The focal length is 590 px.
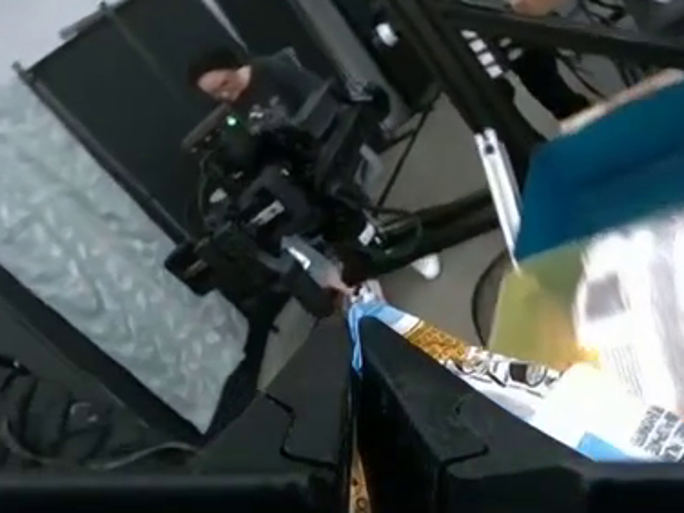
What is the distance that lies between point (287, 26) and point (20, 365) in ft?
8.275

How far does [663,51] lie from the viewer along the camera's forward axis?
499 mm

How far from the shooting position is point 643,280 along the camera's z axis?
0.307 meters

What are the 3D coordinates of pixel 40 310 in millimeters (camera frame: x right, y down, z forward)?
(-1033, 186, 1965)

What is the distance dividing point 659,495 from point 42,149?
2731mm

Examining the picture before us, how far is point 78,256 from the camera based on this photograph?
225.3cm

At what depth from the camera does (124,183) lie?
274.0 cm

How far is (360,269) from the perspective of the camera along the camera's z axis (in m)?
0.757

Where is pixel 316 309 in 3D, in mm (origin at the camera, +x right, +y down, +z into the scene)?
(-30, 59, 667)

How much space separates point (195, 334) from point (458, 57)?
2248 mm

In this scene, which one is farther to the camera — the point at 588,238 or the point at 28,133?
the point at 28,133

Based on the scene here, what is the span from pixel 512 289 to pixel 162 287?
2.325 metres

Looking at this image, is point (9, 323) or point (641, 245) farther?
point (9, 323)

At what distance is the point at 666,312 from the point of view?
29.0 cm

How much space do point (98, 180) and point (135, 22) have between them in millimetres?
987

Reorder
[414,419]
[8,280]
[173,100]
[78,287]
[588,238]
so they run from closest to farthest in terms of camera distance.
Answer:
[414,419], [588,238], [8,280], [78,287], [173,100]

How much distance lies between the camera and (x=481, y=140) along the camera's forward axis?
588 millimetres

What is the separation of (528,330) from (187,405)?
211.0cm

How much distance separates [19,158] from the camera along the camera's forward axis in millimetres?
2250

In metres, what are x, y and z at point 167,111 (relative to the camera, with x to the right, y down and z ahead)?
(-0.909, -0.756, 3.019)

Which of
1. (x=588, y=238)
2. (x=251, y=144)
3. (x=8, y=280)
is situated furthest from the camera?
(x=8, y=280)

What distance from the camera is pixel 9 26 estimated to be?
3027 millimetres

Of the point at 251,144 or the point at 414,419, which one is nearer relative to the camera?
the point at 414,419
